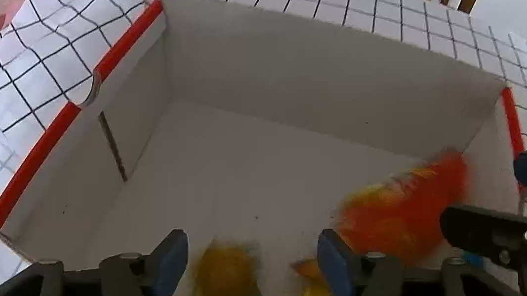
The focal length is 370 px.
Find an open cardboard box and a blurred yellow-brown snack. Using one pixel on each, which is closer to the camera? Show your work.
Open cardboard box: at (75, 112), depth ≈ 19.4 cm
Blurred yellow-brown snack: at (228, 279), depth ≈ 23.3 cm
Comparison: 19.4 < 23.3
Closer: open cardboard box
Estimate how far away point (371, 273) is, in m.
0.090
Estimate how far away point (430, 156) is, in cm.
30.2
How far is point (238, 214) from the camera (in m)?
0.274
